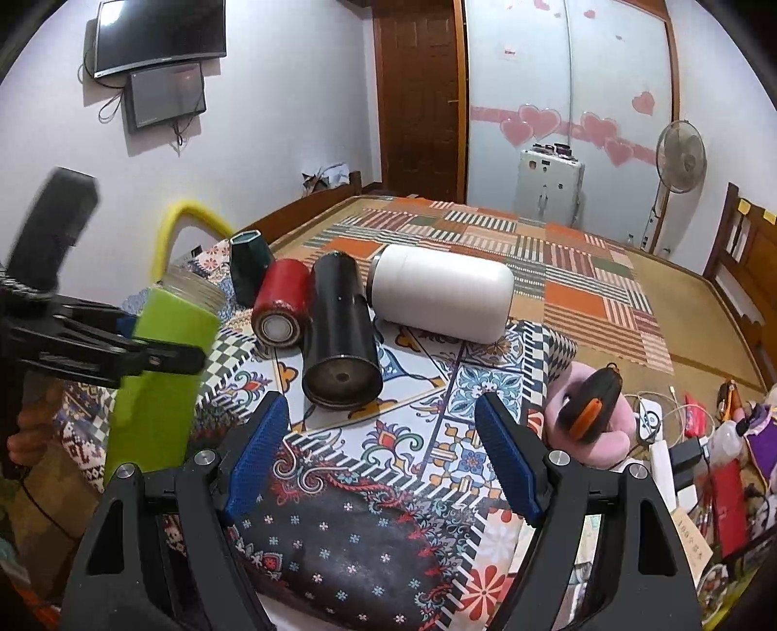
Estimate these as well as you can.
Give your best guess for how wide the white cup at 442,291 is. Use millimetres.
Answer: 81 millimetres
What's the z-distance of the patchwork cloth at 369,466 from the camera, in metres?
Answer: 0.204 metres
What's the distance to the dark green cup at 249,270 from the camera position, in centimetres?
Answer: 36.0 centimetres
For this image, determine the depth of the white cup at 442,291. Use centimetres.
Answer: 26.6 centimetres
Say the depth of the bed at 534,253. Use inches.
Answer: 34.4 inches
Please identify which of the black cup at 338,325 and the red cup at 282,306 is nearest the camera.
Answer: the black cup
